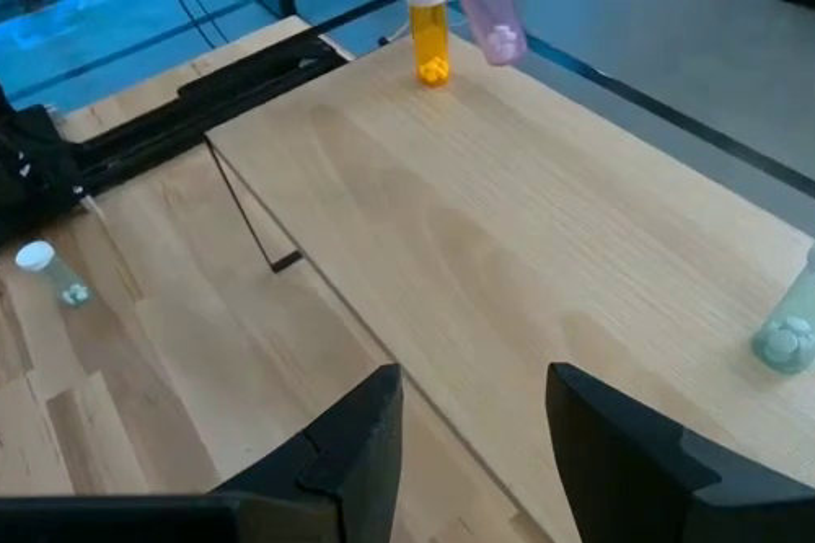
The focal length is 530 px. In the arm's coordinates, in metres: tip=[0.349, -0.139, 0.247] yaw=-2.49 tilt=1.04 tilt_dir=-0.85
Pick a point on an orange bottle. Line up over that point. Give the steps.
Orange bottle: pixel (431, 41)
Spot straight below the gripper: (495, 529)
Error right in the image: about -0.020 m
Error up in the image: about 0.290 m
Image right, in the arm's axes = (cos(yaw), sin(yaw)) = (cos(-2.49), sin(-2.49)) = (-0.795, -0.606)
Image up, in the arm's axes = (-sin(yaw), cos(yaw)) = (0.606, -0.795)
Move = error right * image right + error up * image up = -0.020 * (-0.795, -0.606) + 0.290 * (0.606, -0.795) = (0.192, -0.218) m
Goal = tip + move = (0.349, -0.139) + (0.192, -0.218) = (0.541, -0.357) m
Distance to move = sqrt(0.192^2 + (-0.218)^2) = 0.290 m
Lined up before moving (within 0.02 m)? 0.290 >= 0.02, so no
